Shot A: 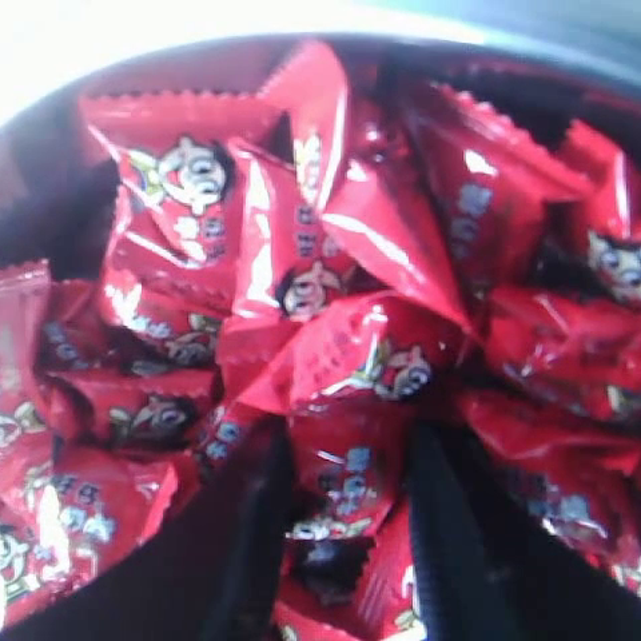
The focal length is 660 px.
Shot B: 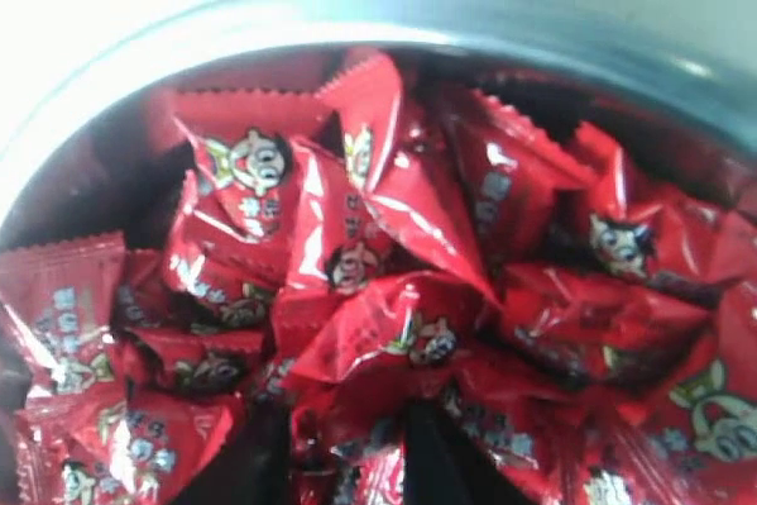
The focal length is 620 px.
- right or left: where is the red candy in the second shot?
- Left.
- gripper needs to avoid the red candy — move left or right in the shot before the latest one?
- Left.
